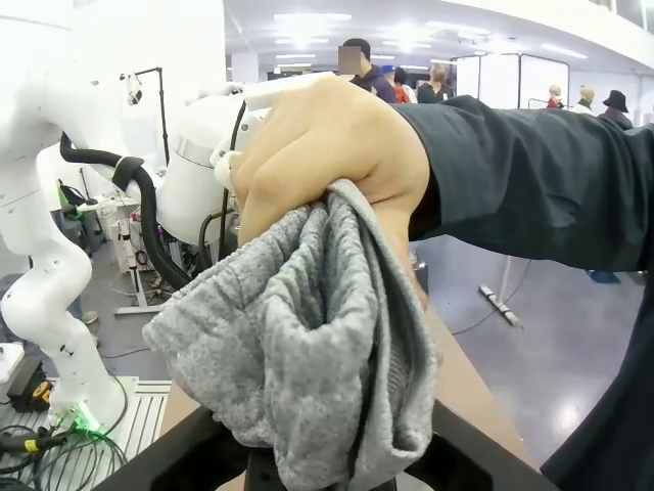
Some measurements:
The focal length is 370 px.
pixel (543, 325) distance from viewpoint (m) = 2.06
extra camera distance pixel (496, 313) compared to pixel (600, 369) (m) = 0.60
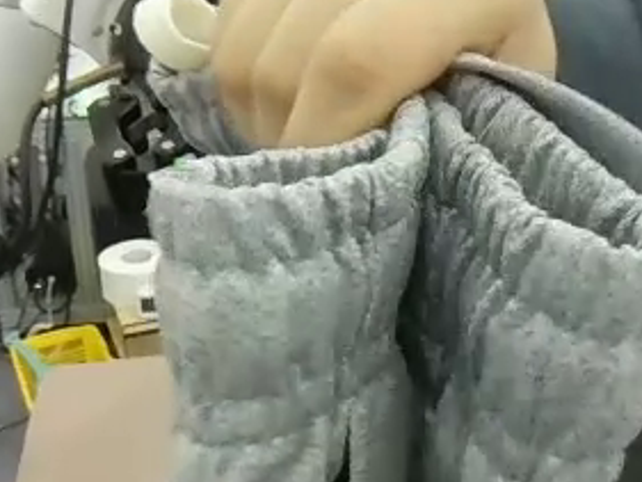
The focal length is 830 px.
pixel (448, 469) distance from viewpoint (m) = 0.11
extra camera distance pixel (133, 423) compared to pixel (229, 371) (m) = 0.69
